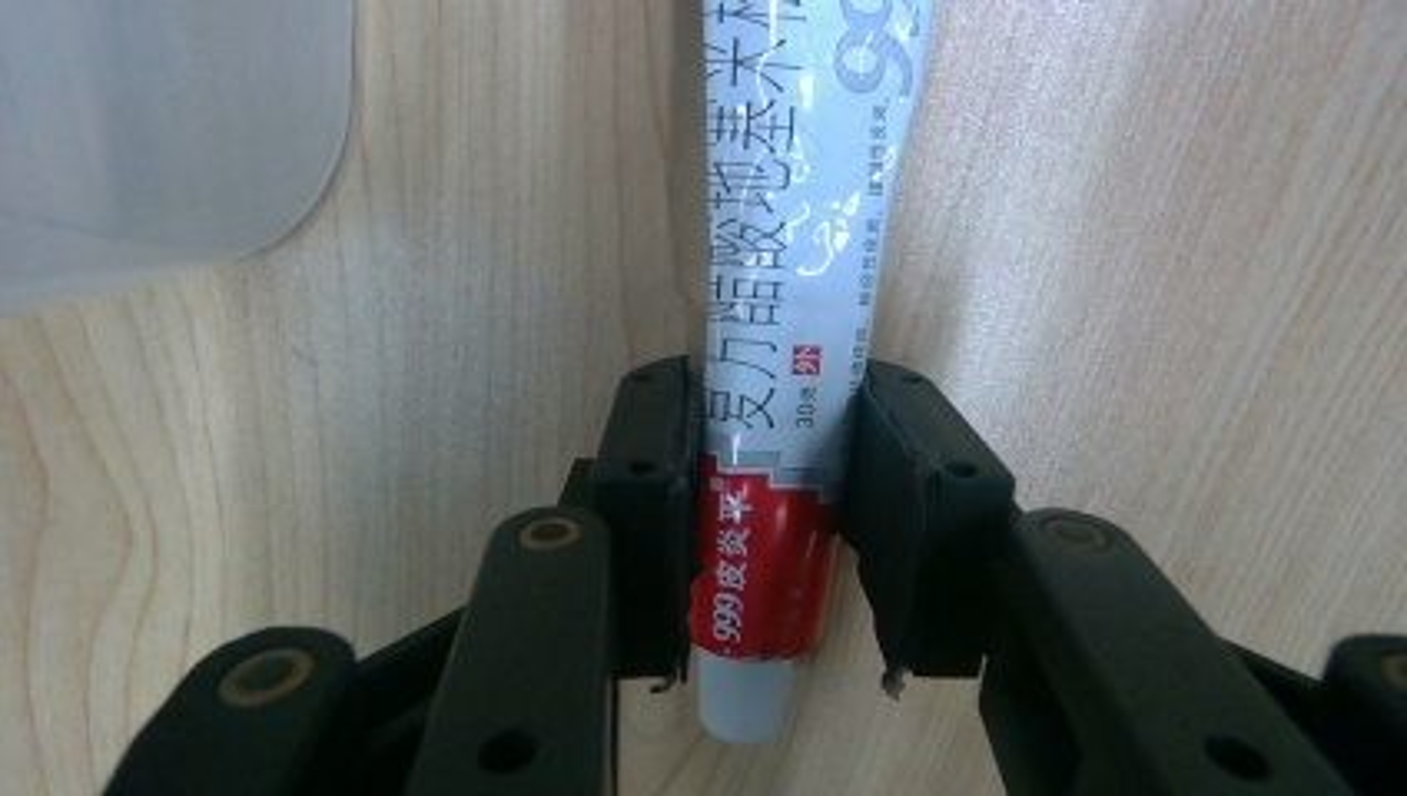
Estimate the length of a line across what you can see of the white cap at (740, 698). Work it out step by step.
Physical size ≈ 1.1 cm
Endpoints: (700, 694), (785, 704)
Size in pixels = √((785 − 700)² + (704 − 694)²) = 86 px
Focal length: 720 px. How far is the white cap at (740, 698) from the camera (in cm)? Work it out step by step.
Depth = focal length × physical size / size in pixels = 720 × 1.1 / 86 = 9.2 cm
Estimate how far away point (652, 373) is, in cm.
10.5
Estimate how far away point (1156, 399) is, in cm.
10.5
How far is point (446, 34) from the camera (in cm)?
9.5
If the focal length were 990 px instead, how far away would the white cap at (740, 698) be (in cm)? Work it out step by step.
Depth = focal length × physical size / size in pixels = 990 × 1.1 / 86 = 12.7 cm
